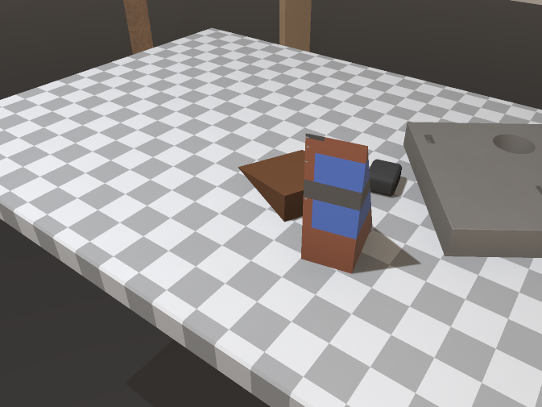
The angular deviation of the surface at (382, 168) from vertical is 90°.
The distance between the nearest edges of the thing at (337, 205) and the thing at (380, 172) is 47 mm.
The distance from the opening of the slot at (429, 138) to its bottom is 6 mm.
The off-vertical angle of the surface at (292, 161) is 74°.
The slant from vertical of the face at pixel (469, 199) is 90°.
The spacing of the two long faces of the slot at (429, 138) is 8 mm.
